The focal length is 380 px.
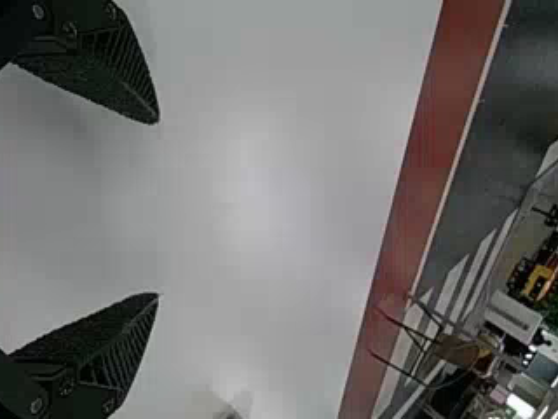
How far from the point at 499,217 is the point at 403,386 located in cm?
288.0

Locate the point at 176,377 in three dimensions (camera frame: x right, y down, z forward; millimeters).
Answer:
(-91, 151, 344)

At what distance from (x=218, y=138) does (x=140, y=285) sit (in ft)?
0.379

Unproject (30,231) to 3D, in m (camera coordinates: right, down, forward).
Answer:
(-0.129, 0.011, 0.204)

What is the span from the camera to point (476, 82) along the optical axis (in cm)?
256.6

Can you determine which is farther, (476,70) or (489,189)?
(489,189)

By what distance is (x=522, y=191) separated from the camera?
534.3cm

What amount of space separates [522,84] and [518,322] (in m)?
5.228

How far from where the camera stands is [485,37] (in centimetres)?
233.1

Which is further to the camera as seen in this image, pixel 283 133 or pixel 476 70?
pixel 476 70

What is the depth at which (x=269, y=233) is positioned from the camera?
1.116 feet

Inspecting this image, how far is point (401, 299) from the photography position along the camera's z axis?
3.526 m

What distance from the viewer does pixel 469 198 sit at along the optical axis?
359.8cm

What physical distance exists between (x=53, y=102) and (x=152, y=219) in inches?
3.62

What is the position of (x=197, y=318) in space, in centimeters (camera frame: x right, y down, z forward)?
(-6.8, 9.3, 32.7)

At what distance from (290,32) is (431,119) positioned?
2301 mm

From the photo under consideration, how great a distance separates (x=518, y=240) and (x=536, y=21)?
5041 millimetres

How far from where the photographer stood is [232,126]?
0.854 feet

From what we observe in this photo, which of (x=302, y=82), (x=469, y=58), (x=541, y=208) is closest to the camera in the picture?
(x=302, y=82)

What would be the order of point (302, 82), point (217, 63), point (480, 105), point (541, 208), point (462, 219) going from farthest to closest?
point (541, 208) > point (462, 219) > point (480, 105) > point (302, 82) > point (217, 63)

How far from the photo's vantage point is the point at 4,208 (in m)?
0.191

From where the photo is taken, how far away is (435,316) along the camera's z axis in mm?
3390

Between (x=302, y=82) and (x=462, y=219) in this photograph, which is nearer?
(x=302, y=82)
